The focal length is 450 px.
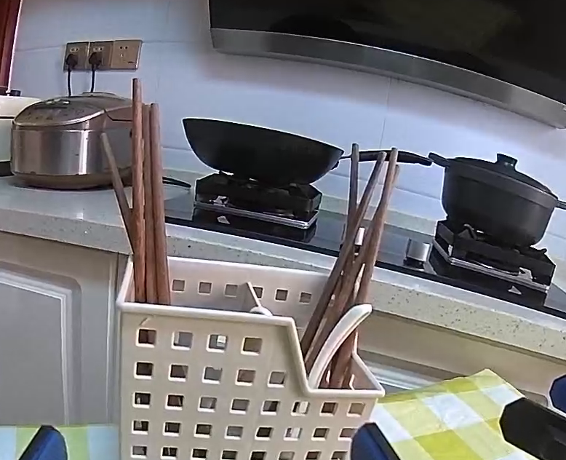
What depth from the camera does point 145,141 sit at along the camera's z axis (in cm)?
25.4

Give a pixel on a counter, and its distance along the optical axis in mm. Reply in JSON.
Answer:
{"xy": [37, 209], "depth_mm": 640}

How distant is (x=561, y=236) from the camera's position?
1049 millimetres

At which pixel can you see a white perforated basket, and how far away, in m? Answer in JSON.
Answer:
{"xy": [226, 421], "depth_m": 0.219}

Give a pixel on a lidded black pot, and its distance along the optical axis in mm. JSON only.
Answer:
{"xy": [499, 195], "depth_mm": 714}

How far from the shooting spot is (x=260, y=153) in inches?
29.52

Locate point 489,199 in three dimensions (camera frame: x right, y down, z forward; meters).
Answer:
(0.361, -0.066, 0.725)

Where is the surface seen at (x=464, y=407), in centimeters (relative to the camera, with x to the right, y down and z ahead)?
(21.1, 18.7, 44.7)

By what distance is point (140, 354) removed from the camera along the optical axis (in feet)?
0.651

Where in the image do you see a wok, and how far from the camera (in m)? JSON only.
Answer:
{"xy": [262, 151], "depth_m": 0.747}

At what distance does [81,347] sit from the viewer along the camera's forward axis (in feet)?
2.182

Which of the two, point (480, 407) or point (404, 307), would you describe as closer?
point (480, 407)

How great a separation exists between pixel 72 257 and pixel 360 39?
76.7cm

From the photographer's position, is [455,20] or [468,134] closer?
[455,20]

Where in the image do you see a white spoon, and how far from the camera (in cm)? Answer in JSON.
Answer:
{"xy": [339, 333], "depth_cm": 26.4}

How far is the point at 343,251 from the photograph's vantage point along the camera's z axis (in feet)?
0.968

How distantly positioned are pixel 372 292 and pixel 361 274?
263 mm

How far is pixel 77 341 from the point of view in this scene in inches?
26.20

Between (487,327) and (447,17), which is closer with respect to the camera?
(487,327)

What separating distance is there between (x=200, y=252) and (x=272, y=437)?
1.222 ft

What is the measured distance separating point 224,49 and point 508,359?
91.3cm

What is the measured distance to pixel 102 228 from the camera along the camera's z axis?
0.595 metres
